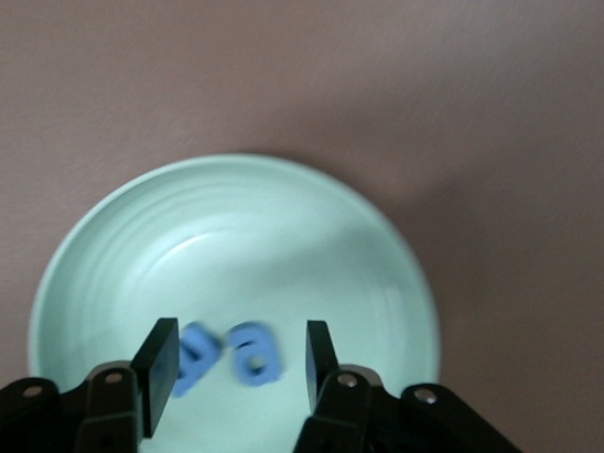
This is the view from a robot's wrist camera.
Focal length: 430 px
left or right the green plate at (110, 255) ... left
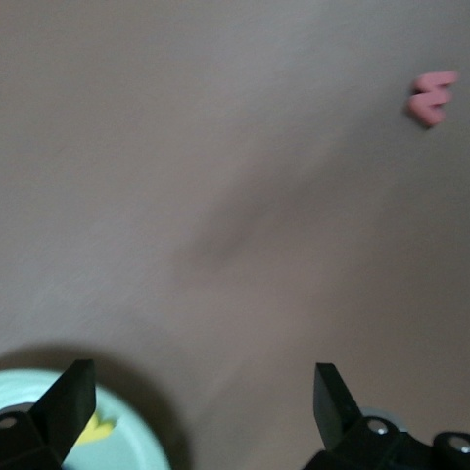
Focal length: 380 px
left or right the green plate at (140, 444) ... left
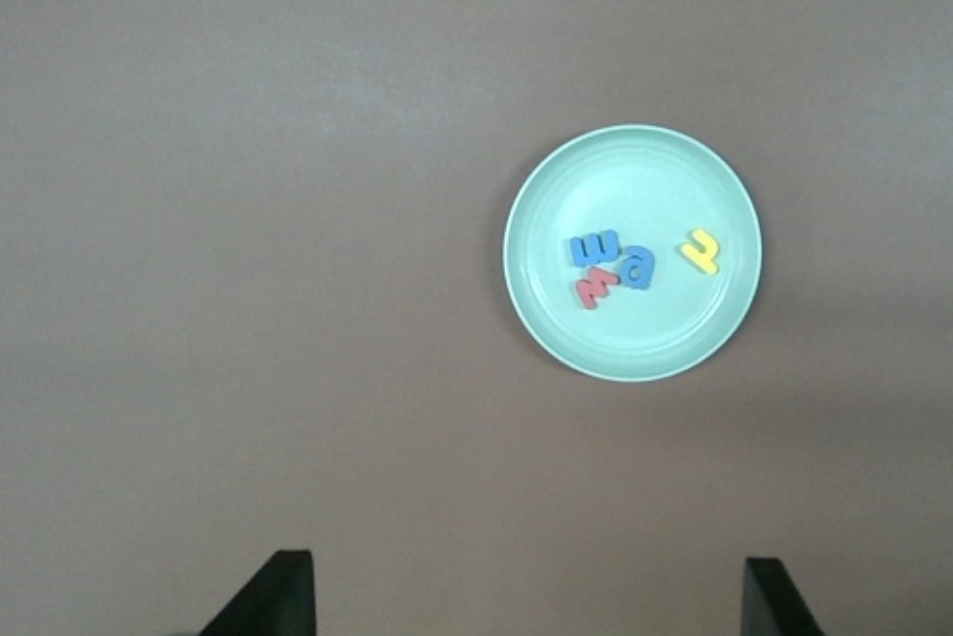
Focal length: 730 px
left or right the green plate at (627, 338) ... right
